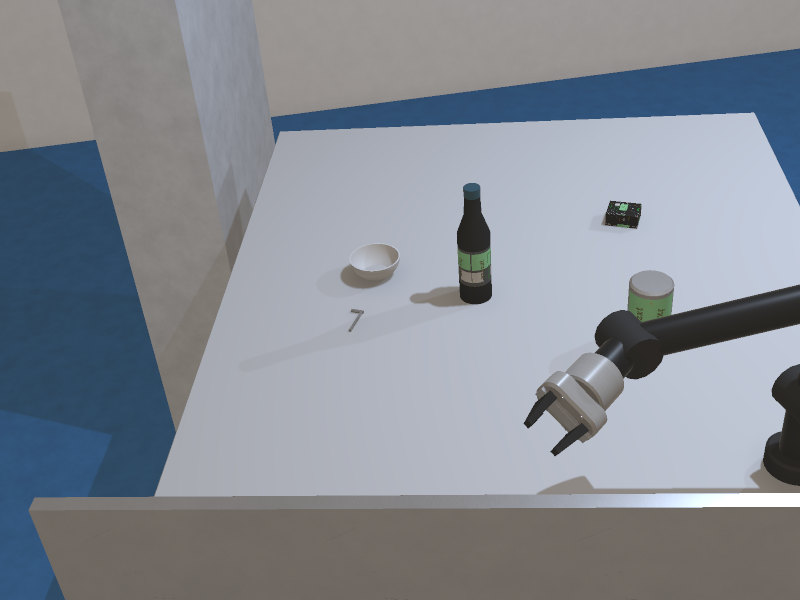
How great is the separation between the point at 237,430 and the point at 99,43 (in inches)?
40.48

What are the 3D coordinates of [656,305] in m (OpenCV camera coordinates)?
(0.427, 0.009, 1.720)

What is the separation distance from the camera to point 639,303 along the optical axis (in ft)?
5.672

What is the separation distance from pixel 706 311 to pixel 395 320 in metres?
0.657

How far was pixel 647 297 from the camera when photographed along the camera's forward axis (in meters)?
1.713

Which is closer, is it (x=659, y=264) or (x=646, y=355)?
(x=646, y=355)

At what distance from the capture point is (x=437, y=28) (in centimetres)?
457.6

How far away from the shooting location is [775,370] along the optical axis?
5.562 ft

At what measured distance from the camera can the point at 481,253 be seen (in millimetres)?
1844

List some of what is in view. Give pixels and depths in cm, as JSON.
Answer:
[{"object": "bowl", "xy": [375, 260], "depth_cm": 203.3}, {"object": "box", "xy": [623, 214], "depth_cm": 206.5}]

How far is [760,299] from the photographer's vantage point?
1365 mm

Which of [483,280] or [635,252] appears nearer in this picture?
[483,280]

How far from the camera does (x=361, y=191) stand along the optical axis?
7.480 ft

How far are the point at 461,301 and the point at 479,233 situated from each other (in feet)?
0.508

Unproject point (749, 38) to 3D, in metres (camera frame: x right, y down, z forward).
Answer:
(1.630, -1.220, 4.815)

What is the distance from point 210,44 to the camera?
7.997 feet

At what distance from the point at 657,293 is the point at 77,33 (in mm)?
1359
